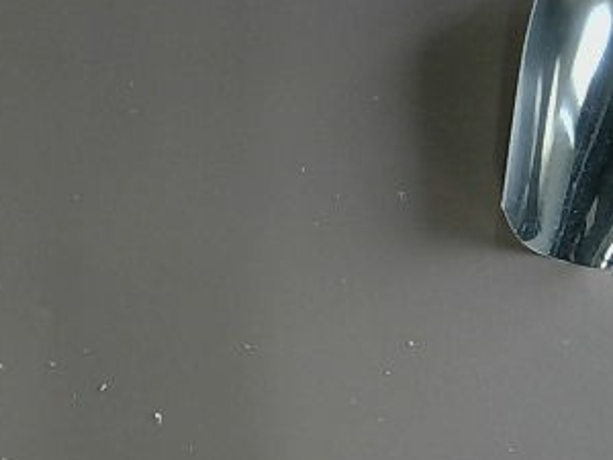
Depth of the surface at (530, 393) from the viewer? 16in
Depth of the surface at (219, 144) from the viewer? 16in
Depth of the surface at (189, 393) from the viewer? 16in
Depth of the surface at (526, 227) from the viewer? 15in
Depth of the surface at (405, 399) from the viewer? 16in
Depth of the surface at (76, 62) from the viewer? 16in
